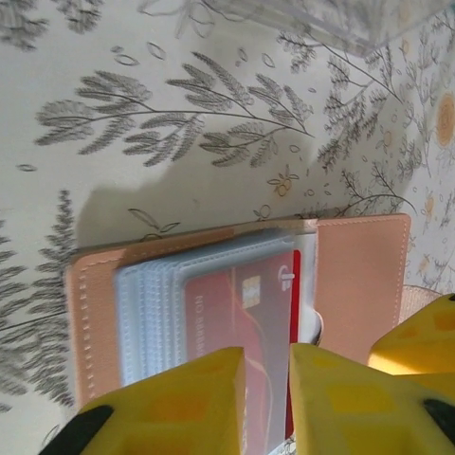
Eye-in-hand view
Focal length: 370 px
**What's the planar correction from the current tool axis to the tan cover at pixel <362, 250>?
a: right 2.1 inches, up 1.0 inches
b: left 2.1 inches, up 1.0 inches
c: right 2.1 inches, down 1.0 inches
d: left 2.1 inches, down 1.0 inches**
c: right 2.1 inches, down 1.0 inches

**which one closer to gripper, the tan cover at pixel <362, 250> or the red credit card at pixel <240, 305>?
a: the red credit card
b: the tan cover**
a: the red credit card

